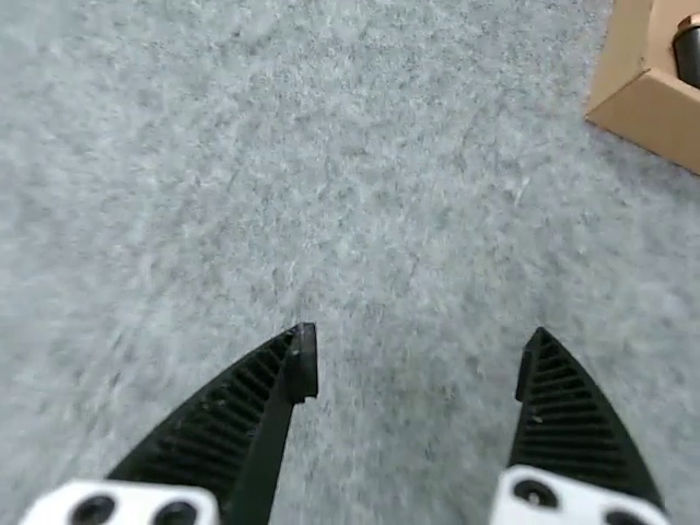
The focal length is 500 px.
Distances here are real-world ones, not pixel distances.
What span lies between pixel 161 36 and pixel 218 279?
4.38 inches

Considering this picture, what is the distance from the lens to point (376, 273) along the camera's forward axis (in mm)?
203

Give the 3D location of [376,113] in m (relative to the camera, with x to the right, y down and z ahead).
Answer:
(0.018, -0.065, 0.222)

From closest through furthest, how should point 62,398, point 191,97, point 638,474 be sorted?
point 638,474
point 62,398
point 191,97

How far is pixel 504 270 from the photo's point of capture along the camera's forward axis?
0.210 meters

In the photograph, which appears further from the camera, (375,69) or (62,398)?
(375,69)

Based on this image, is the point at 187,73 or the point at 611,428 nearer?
the point at 611,428

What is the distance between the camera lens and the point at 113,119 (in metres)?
0.205

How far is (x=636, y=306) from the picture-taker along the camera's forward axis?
213 millimetres

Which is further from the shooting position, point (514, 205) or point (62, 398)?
point (514, 205)

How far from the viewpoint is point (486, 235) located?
0.213m

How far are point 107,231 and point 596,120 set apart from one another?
0.727 feet

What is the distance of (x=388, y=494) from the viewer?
183 millimetres

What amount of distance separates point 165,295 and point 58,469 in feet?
0.226

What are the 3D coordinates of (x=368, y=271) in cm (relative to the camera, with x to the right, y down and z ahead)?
(1.3, 0.6, 20.3)

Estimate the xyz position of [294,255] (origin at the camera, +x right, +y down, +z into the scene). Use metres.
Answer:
(-0.017, -0.001, 0.202)

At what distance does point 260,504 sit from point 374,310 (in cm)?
11.4

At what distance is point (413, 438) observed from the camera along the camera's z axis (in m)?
0.189

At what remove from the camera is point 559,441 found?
9.1 cm

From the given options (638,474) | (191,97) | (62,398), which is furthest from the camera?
(191,97)

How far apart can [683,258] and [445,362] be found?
0.397ft

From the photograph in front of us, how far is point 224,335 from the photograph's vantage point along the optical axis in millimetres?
191

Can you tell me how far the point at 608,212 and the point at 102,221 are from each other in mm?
215
